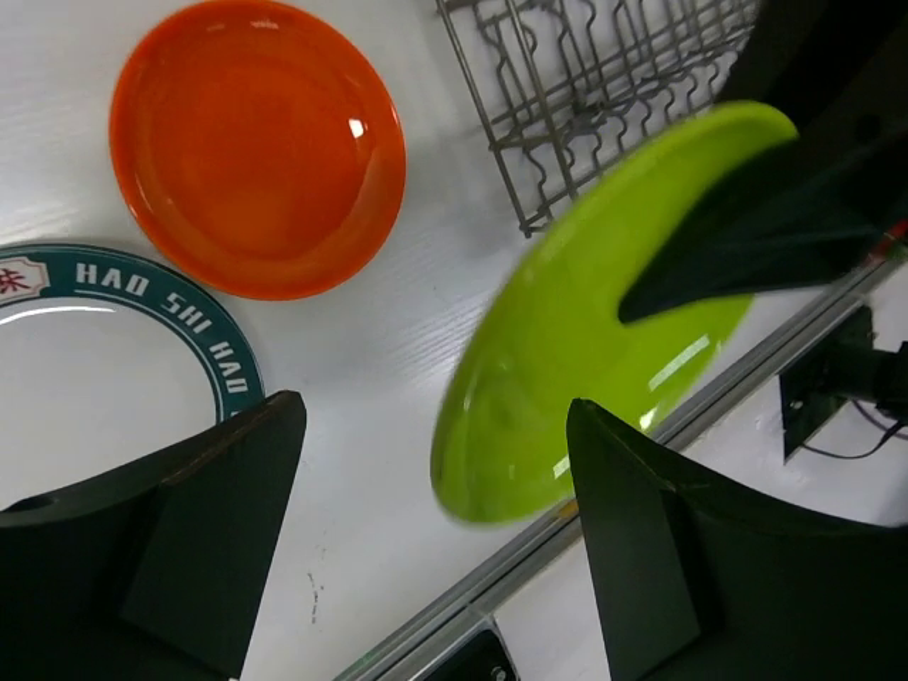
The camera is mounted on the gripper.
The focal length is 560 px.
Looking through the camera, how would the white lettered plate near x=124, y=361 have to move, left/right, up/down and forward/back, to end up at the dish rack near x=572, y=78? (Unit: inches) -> Right by 10.2 inches, up by 7.9 inches, forward by 4.3 inches.
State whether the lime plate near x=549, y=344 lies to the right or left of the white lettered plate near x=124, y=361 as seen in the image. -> Right.
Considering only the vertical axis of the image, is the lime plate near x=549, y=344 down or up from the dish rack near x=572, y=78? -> Down.
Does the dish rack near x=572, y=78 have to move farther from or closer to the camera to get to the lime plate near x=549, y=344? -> Closer.
